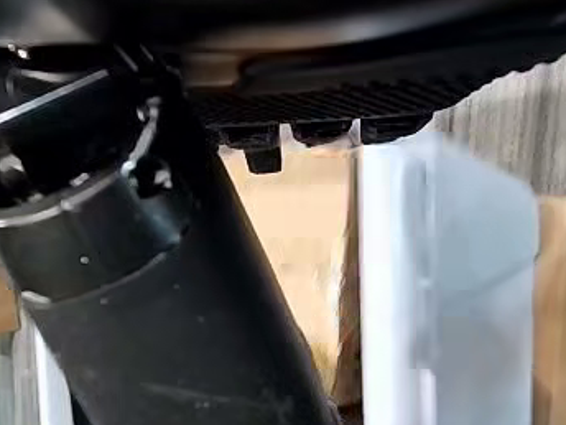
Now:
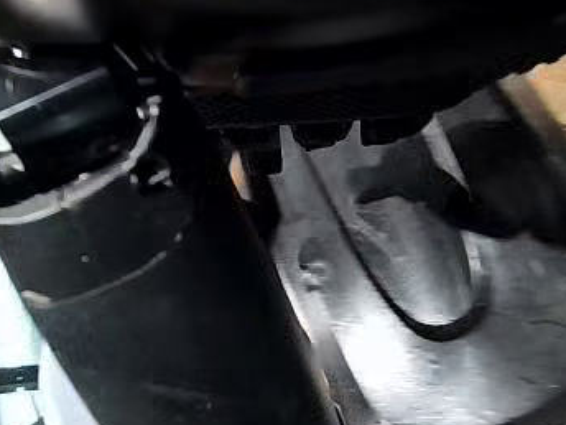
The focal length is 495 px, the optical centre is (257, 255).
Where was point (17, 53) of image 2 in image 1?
on the gripper
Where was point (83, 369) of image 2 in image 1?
on the gripper
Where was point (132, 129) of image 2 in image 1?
on the gripper
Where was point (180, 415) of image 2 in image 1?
on the gripper
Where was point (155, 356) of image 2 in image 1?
on the gripper
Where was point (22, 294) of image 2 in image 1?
on the gripper
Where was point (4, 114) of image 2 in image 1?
on the gripper
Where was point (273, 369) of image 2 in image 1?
on the gripper
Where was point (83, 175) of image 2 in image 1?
on the gripper
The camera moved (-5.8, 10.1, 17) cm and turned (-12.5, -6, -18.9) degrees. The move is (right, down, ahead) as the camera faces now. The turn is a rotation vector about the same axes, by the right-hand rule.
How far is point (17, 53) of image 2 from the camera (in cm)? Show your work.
In image 1: it moves with the camera, so can't triangulate
Estimated depth ≈ 5.4 cm
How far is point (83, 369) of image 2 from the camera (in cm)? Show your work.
In image 1: it moves with the camera, so can't triangulate
Estimated depth ≈ 6.2 cm
